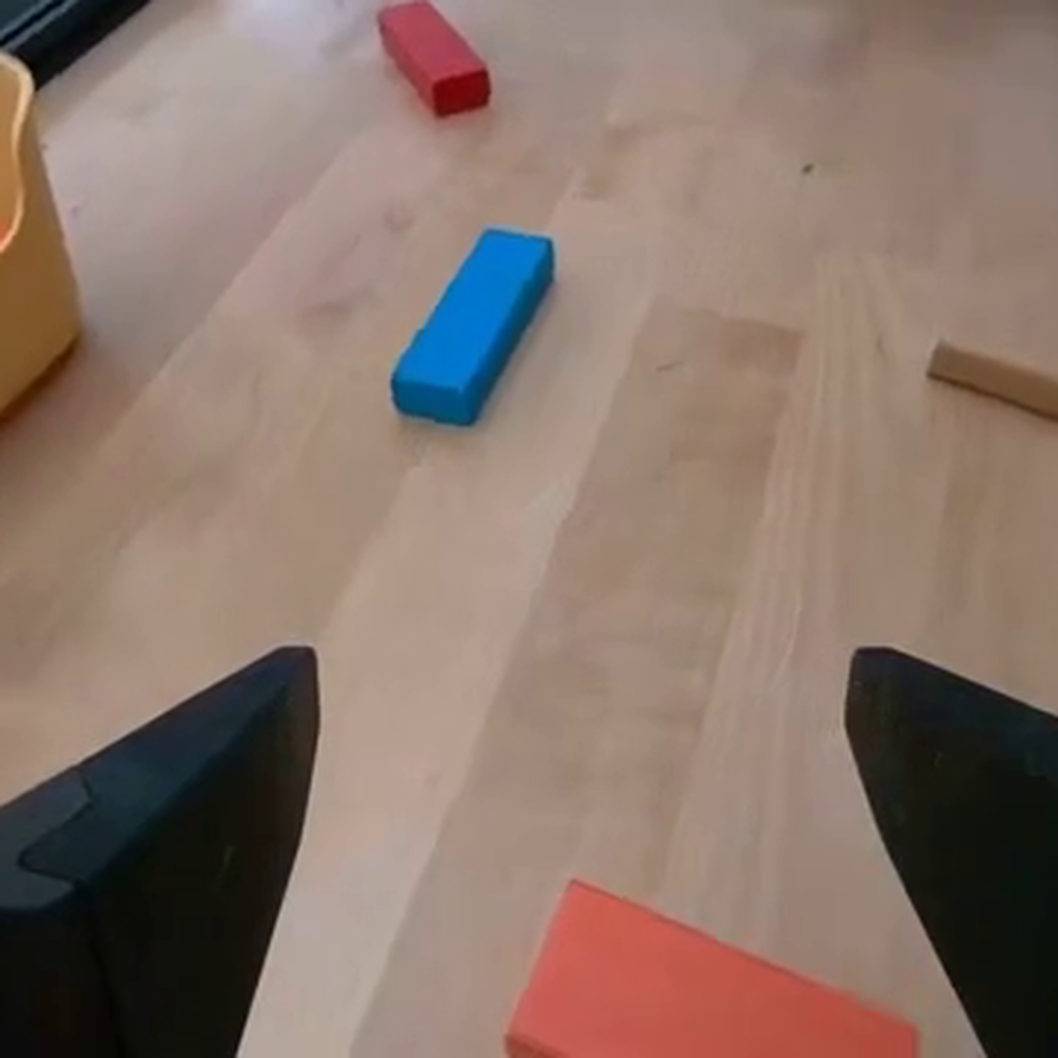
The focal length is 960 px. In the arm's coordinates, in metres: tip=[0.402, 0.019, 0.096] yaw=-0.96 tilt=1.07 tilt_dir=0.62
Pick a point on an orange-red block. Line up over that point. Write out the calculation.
Orange-red block: pixel (709, 994)
Where the gripper would land: (557, 926)
Error right in the image ≈ 0.024 m
Error up in the image ≈ -0.011 m
Image right, in the arm's axes = (cos(yaw), sin(yaw)) = (cos(-0.96), sin(-0.96)) = (0.574, -0.819)
Image up, in the arm's axes = (-sin(yaw), cos(yaw)) = (0.819, 0.574)
Move = error right × image right + error up × image up = 0.024 × (0.574, -0.819) + (-0.011) × (0.819, 0.574) = (0.005, -0.026) m
New position = tip + move = (0.402, 0.019) + (0.005, -0.026) = (0.407, -0.007) m
Length of the move = √(0.005² + (-0.026)²) = 0.026 m
Lined up before the move (within 0.02 m)? 0.026 ≥ 0.02, so no
